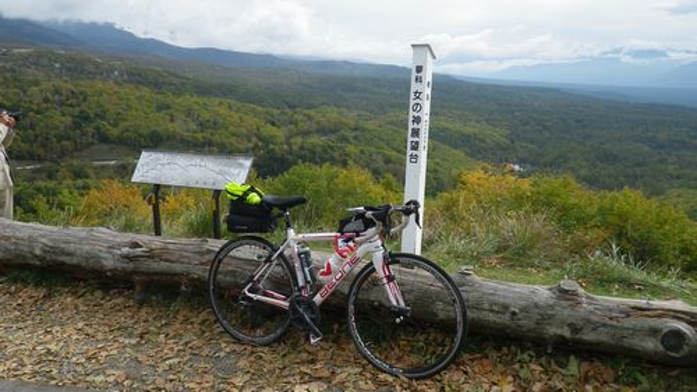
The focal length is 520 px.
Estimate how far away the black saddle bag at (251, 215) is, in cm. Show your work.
Opposite edges: (225, 220), (276, 220)
Real size ≈ 35.3 cm
Size in pixels = 276 − 225 = 51 px
Depth = focal length × real size ÷ size in pixels = 520 × 35.3 ÷ 51 = 359.9 cm
